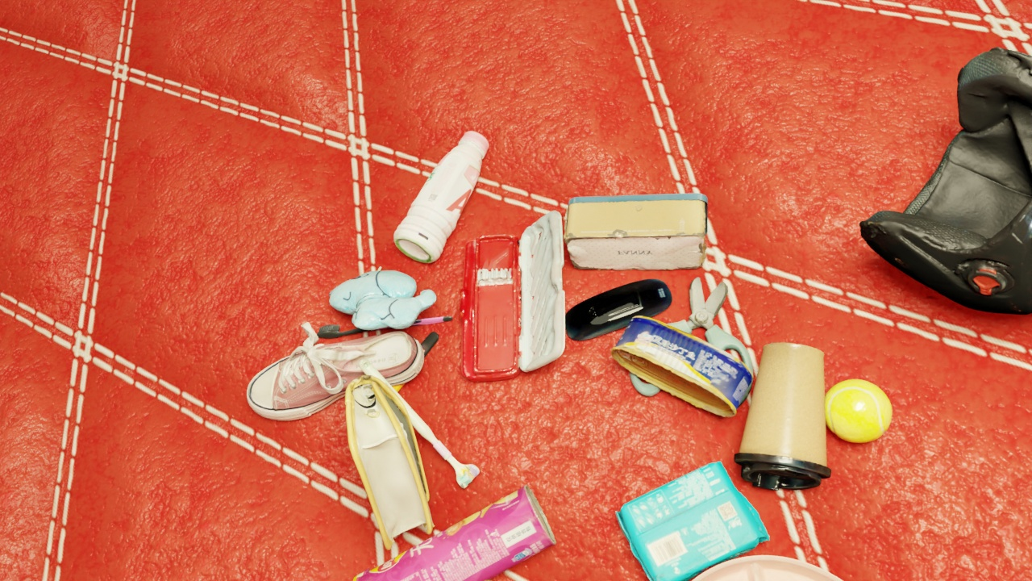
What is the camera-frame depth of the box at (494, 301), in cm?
91.9
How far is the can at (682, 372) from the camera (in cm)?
80.6
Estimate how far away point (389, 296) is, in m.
0.924
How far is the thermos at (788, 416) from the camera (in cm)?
75.8
